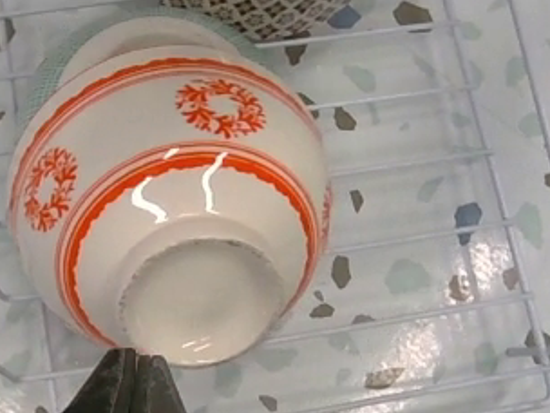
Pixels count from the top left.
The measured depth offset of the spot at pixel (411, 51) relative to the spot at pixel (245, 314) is 128 mm.
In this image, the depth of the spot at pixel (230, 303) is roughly 206 mm.
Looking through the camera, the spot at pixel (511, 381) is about 309 mm away.
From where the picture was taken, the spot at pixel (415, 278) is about 312 mm away.
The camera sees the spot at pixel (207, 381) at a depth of 285 mm.
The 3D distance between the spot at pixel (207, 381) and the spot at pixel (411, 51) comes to 175 mm.
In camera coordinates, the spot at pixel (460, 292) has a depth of 314 mm.
